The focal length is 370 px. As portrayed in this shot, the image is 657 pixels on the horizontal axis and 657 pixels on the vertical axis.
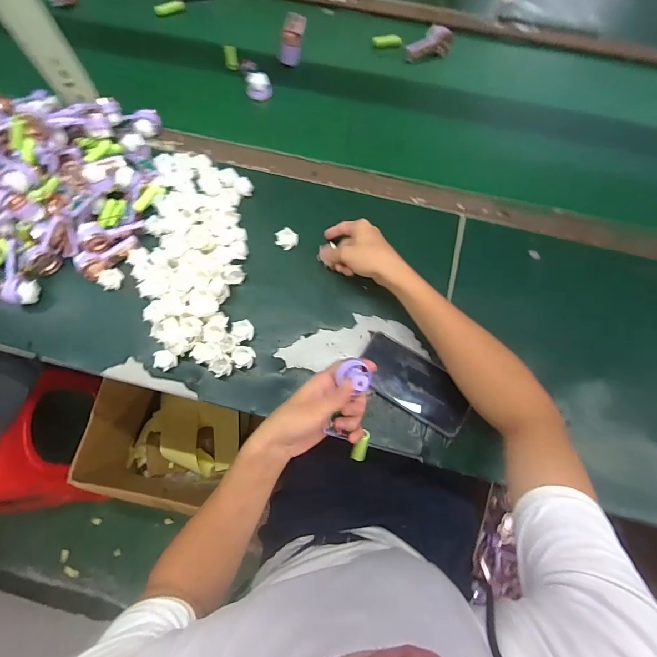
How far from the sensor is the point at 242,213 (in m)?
0.60

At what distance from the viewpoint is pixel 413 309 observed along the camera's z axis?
1.594 ft

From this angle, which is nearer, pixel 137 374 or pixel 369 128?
pixel 137 374

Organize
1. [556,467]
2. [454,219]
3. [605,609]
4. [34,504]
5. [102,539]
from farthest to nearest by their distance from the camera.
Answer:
[102,539], [34,504], [454,219], [556,467], [605,609]

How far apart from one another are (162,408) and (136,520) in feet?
1.19

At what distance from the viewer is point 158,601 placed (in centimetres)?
34.8

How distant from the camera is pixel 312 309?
0.58 meters

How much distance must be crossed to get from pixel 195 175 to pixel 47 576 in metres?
1.27

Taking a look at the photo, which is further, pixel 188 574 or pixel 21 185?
pixel 21 185

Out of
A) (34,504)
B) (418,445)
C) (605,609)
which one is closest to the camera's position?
(605,609)

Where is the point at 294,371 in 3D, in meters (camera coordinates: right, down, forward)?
(-0.050, 0.063, 0.542)

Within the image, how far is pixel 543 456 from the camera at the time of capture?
391 mm

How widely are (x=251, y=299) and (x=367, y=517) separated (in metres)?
0.38

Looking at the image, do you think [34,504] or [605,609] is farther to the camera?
[34,504]

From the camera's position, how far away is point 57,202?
1.880 feet

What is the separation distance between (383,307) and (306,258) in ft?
0.48

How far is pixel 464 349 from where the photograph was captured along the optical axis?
17.69 inches

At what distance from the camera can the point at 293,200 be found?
0.63m

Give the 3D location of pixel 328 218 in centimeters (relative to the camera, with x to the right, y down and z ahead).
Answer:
(0.0, -18.4, 62.3)

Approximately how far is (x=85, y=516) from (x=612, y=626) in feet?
4.51

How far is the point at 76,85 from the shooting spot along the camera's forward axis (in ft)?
1.93

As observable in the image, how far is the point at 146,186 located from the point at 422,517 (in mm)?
697

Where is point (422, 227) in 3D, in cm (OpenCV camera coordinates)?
(16.1, -17.4, 63.7)
